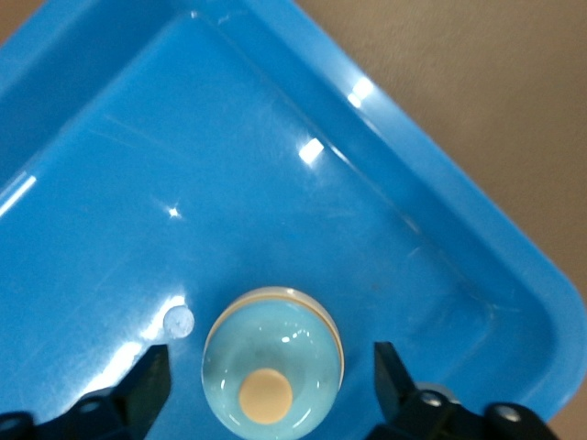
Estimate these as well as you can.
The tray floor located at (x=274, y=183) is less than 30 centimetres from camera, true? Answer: Yes
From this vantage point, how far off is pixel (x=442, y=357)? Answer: 17.2 centimetres or so.
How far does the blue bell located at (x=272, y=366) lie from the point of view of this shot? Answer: 13.6 centimetres, roughly.
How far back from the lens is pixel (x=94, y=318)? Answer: The depth is 17.6 centimetres.
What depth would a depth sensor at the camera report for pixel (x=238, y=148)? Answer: 17.4 centimetres, roughly.
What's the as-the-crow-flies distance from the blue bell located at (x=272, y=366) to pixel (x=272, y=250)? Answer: Around 5.6 centimetres, point to point.
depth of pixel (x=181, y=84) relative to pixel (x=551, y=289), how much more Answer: by 3.2 centimetres
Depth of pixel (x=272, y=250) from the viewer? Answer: It's 17.4 centimetres away.
